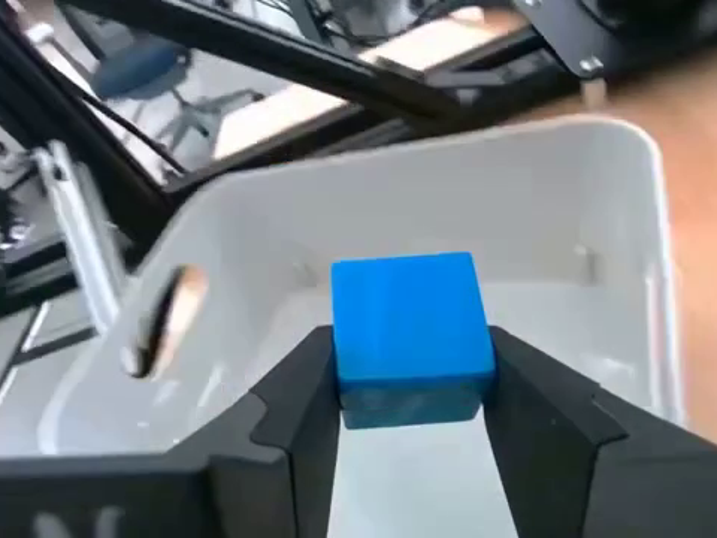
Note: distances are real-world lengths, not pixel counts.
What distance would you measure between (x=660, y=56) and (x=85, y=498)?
320mm

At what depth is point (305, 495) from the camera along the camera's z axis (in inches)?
2.62

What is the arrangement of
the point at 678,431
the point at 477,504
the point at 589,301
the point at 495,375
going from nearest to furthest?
the point at 678,431
the point at 495,375
the point at 477,504
the point at 589,301

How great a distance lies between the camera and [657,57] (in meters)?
0.259

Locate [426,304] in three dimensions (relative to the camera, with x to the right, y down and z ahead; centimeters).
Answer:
(1.3, 0.7, 9.5)

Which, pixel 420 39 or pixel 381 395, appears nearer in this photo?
pixel 381 395

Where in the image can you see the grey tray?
[605,166]

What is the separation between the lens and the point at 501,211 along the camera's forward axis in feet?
0.643

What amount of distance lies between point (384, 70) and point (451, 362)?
240mm

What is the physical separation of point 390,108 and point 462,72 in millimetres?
62

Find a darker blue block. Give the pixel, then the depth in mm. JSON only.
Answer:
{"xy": [413, 338], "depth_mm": 91}

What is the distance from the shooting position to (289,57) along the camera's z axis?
27.3 cm

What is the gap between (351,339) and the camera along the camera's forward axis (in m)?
0.091

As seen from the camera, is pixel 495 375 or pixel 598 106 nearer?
pixel 495 375

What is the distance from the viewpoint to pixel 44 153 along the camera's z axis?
0.978ft

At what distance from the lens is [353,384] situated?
8.7cm

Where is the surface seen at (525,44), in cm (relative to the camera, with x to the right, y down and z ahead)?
(11.1, -14.9, 31.4)

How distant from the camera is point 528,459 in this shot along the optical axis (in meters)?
0.075

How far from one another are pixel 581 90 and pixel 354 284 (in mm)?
254
